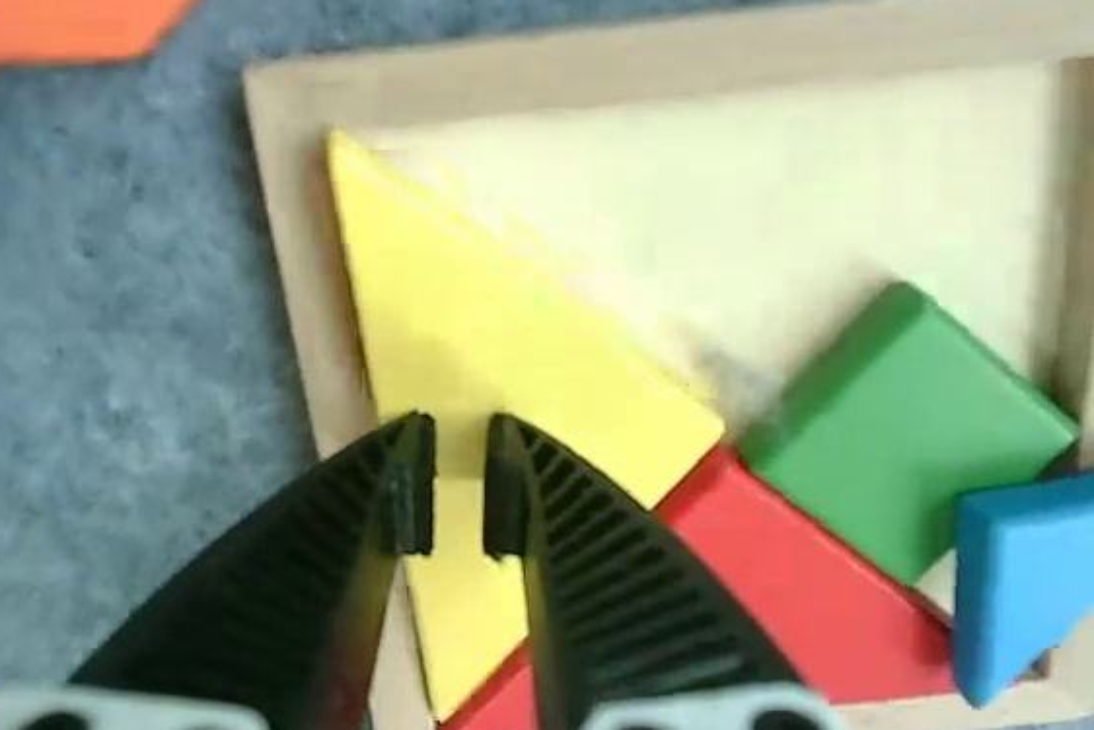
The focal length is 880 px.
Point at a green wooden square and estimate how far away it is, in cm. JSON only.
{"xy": [906, 419], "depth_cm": 12.4}
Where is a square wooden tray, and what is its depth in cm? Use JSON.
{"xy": [970, 36], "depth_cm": 11.0}
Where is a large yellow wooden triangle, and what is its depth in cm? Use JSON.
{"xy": [468, 333], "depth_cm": 11.8}
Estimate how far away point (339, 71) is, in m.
0.106
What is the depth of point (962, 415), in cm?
12.4
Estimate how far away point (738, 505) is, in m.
0.128
